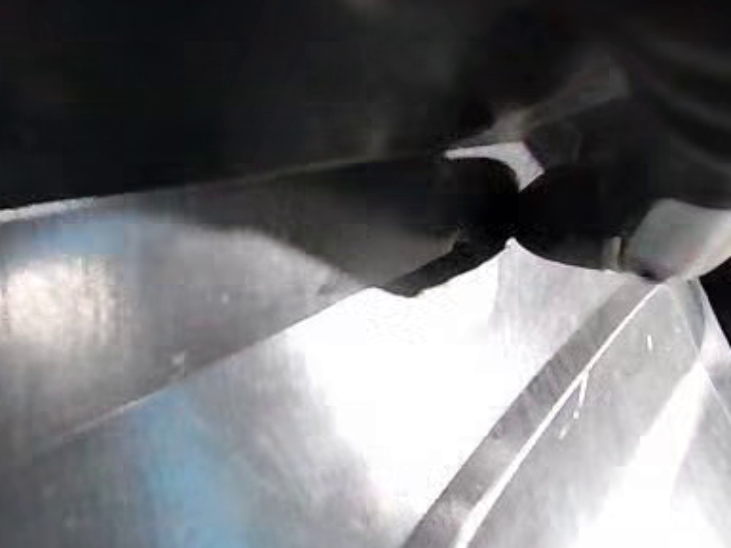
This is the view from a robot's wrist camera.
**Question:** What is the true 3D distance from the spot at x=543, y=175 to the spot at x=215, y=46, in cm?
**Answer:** About 6.7 cm apart.

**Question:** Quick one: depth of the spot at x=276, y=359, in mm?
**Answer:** Approximately 85 mm.

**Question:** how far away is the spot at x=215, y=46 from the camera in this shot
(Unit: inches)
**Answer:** Looks like 2.4 in.

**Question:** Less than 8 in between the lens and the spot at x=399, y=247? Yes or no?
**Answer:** yes

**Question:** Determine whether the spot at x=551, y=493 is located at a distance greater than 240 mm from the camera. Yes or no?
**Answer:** no

